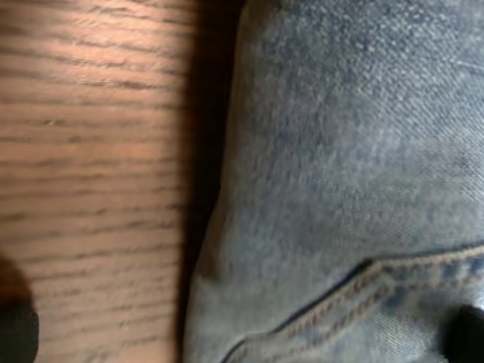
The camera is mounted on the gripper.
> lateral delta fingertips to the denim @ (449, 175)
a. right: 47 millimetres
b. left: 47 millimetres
a.
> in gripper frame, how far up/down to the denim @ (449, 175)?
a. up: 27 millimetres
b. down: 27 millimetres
a.
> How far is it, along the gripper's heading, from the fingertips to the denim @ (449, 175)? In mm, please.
18 millimetres
